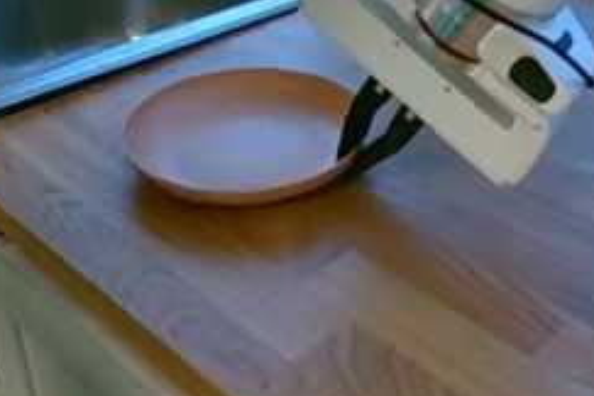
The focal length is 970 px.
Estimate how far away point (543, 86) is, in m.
0.57
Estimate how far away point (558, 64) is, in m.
0.57
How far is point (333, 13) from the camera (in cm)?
64.3
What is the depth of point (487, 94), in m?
0.62
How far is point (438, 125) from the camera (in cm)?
64.3
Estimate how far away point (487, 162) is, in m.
0.64
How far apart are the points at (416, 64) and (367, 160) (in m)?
0.10
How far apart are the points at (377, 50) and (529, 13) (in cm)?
11.9
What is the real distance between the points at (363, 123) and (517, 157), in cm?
11.8
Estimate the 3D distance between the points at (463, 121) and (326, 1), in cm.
12.0
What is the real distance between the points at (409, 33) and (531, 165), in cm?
11.5
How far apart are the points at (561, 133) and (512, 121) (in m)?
0.03
